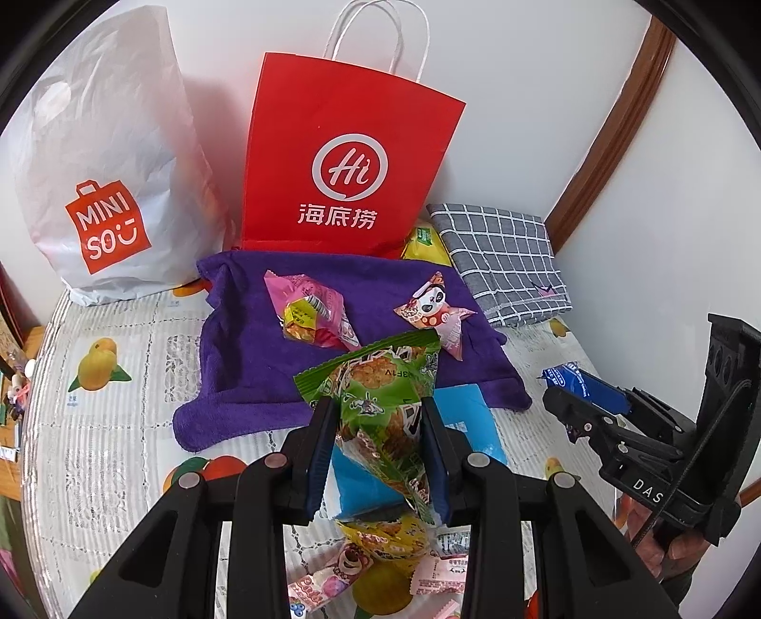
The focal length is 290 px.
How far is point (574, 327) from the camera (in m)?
0.632
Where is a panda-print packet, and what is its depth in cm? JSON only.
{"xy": [434, 312], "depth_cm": 35.1}
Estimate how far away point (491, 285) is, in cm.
43.7
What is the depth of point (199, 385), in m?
0.239
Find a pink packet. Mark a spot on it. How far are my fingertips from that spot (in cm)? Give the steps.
Where the fingertips would meet: pixel (373, 406), depth: about 13.1 cm
Pink packet: pixel (309, 314), depth: about 24.8 cm
Ahead = object depth - fingertip depth = 24.8 - 13.1 = 11.7 cm
Right of the fingertips: about -5.5 cm
Down from the fingertips: about -4.8 cm
Distance = sqrt(ahead^2 + right^2 + down^2) = sqrt(11.7^2 + (-5.5)^2 + (-4.8)^2) = 13.8 cm
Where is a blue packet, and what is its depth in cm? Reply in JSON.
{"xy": [577, 384], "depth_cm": 16.4}
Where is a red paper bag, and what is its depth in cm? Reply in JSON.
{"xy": [343, 167], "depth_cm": 28.0}
